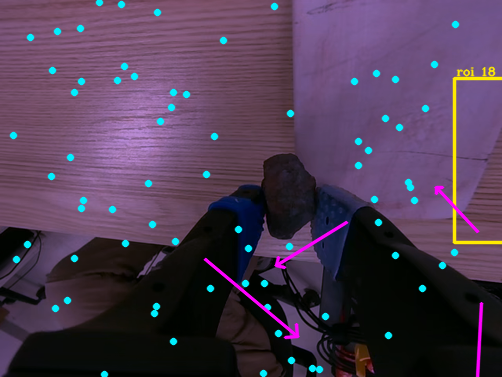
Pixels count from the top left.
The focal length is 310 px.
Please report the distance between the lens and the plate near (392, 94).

It's roughly 3.7 in from the lens.

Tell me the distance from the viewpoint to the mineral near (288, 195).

About 5.0 in from the camera.

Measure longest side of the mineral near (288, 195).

It comes to about 1.4 in.

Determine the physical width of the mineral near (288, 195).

About 0.9 in, judging by the image.

